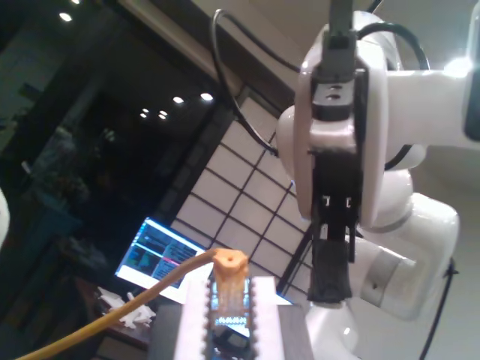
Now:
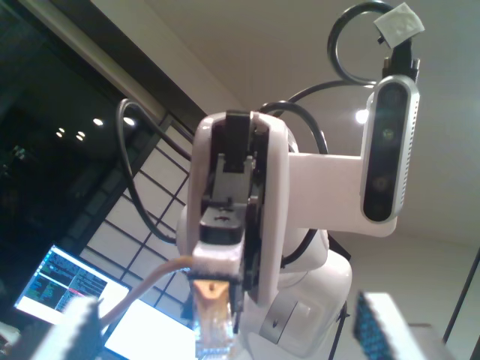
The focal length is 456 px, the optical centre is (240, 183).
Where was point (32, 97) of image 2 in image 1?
[117, 80]
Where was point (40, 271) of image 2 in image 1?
[136, 241]
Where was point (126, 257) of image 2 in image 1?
[212, 227]
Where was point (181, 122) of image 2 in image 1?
[259, 92]
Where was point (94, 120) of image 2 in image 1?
[174, 98]
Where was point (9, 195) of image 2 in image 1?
[104, 173]
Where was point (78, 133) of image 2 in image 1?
[160, 113]
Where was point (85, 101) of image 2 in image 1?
[165, 80]
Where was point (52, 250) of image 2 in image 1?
[146, 222]
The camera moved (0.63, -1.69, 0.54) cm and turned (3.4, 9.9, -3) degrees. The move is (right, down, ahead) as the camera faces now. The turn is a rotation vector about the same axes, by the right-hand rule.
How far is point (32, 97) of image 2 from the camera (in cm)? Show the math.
Match in image 1: (117, 80)
Lens distortion: small
With the camera's turn undone = (117, 80) rotated by (-3.4, -9.9, 3) degrees = (35, 94)
Shift in x = 35 - 32 = 3 px, too small to triangulate
Depth by eye ≈ 239.7 cm
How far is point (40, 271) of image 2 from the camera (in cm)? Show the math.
Match in image 1: (136, 241)
Lens distortion: small
With the camera's turn undone = (136, 241) rotated by (-3.4, -9.9, 3) degrees = (43, 265)
Shift in y = 265 - 271 = -6 px, too small to triangulate
Depth by eye ≈ 193.5 cm
